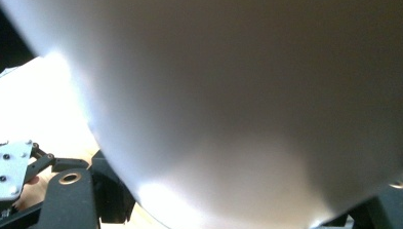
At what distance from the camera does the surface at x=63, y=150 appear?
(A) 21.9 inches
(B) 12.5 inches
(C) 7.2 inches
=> B
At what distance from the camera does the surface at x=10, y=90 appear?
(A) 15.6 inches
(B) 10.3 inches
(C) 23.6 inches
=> A
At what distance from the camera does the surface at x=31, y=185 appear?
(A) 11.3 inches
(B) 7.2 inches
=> A
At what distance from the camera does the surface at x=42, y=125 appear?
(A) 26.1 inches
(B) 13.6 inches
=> B
